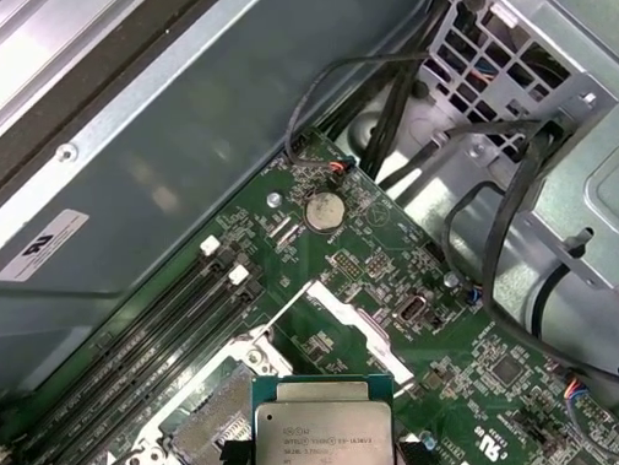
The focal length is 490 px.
the point at (590, 119)–the cpu cover at pixel (359, 324) distance ... 0.13m
estimated 3D distance, the point at (193, 390) to the point at (120, 220) ... 0.11m
viewer distance to the cpu cover at pixel (359, 324) ... 0.25m
